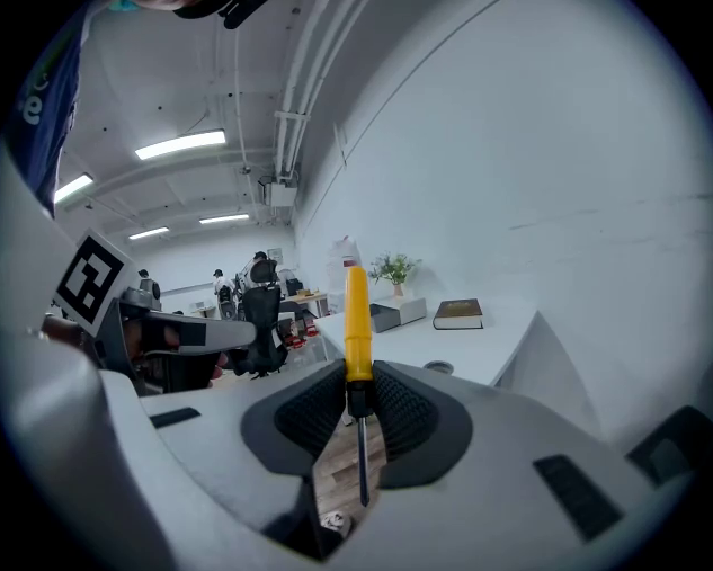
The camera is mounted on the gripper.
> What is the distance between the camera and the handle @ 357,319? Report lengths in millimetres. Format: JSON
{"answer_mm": 123}
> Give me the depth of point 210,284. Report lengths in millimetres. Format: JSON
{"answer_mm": 4551}
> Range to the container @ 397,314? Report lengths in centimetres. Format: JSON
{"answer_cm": 66.8}
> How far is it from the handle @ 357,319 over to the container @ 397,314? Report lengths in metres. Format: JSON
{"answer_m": 0.576}
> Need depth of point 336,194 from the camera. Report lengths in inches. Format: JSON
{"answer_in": 74.9}
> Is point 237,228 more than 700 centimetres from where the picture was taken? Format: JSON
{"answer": false}
